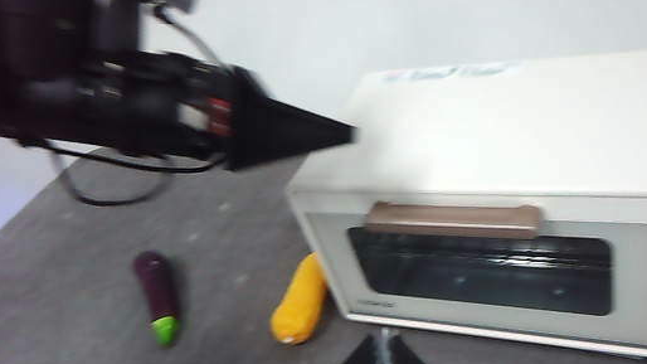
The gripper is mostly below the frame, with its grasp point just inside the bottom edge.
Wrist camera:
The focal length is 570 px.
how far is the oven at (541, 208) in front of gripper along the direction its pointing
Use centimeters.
27.1 centimeters
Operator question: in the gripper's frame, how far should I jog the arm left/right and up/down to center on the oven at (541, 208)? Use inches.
4.4 inches right, then 2.2 inches down
